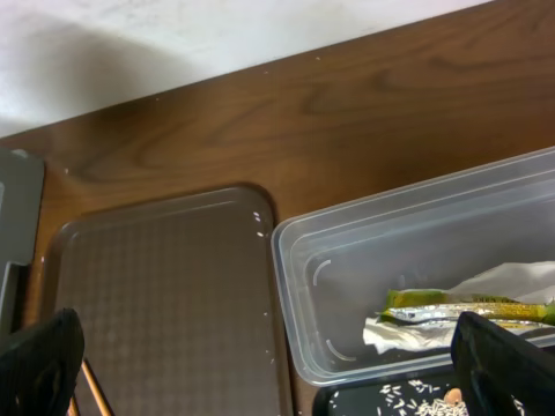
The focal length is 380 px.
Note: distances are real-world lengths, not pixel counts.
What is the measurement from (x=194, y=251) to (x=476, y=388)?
0.378 m

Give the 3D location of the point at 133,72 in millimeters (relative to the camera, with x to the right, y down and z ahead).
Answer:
(-198, -187, 506)

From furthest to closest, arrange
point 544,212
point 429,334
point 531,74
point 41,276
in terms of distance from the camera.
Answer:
point 41,276
point 531,74
point 544,212
point 429,334

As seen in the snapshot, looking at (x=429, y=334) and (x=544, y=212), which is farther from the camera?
(x=544, y=212)

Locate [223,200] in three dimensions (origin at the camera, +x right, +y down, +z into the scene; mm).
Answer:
(-65, -9, 450)

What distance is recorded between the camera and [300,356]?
0.347 m

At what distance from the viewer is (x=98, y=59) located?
0.477m

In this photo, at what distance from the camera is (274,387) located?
14.37 inches

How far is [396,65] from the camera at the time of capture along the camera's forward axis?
1.545ft

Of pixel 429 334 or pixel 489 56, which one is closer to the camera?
pixel 429 334

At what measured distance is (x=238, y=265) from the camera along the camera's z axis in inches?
16.50

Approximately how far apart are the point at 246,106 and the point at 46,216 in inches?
12.49

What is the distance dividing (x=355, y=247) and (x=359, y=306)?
2.35 inches

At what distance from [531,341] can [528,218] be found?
0.122 meters

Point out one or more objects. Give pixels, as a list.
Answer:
- clear tub (300, 277)

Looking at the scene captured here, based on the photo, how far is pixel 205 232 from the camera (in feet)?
1.454

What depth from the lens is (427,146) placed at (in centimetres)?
42.2

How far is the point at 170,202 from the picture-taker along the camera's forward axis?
46.6cm
